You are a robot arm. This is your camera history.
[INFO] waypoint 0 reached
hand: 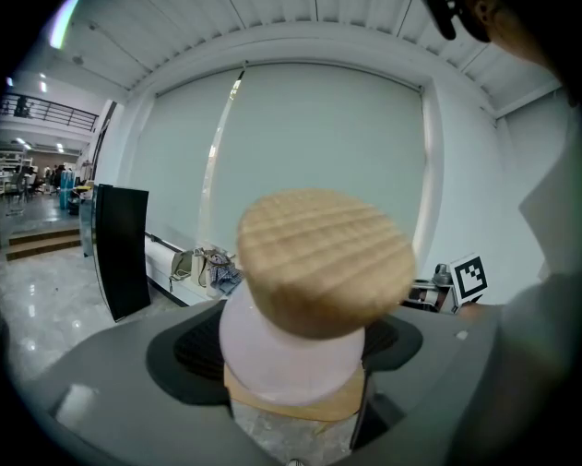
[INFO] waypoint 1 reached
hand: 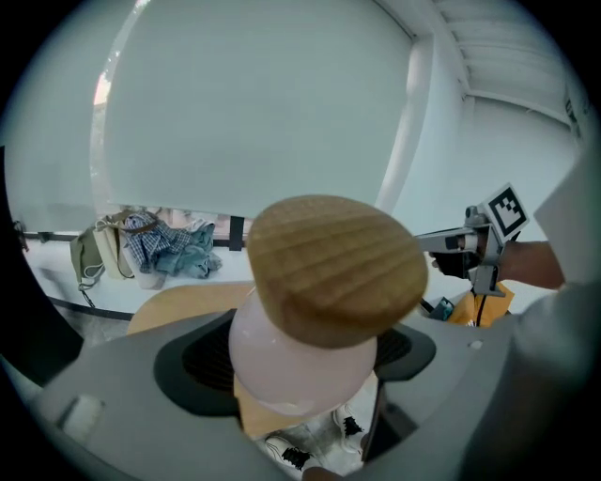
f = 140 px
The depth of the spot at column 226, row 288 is 50.8 centimetres.
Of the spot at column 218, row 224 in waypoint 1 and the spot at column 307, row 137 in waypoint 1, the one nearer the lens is the spot at column 307, row 137 in waypoint 1.
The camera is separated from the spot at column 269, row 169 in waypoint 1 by 64.4 centimetres.
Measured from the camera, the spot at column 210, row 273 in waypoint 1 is 62.2 centimetres away.
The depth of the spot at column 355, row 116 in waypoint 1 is 62.3 centimetres.
